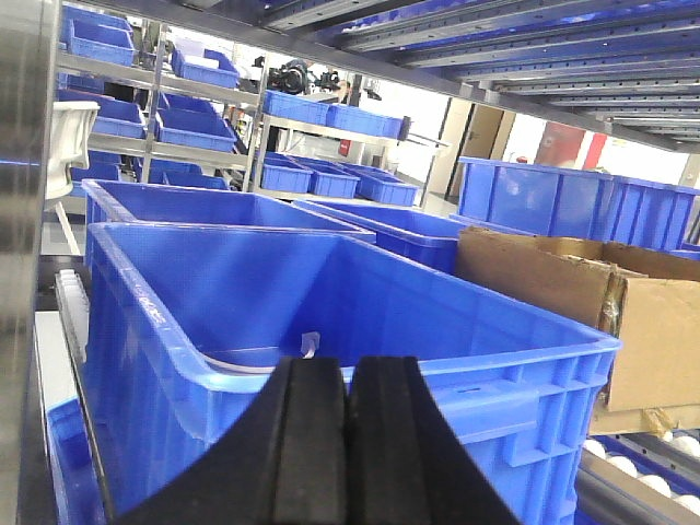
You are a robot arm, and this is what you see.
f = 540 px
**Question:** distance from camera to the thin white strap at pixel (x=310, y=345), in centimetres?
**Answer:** Approx. 72.8 centimetres

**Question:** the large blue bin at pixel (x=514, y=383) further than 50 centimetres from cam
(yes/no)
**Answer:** No

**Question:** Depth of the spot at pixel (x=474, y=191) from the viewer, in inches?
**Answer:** Approx. 56.0 inches

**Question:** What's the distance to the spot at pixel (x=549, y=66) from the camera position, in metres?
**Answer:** Approx. 1.005 metres

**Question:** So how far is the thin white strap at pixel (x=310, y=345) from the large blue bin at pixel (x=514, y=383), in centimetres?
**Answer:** Approx. 42.3 centimetres

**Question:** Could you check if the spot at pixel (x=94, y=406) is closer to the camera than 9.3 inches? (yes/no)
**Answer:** No

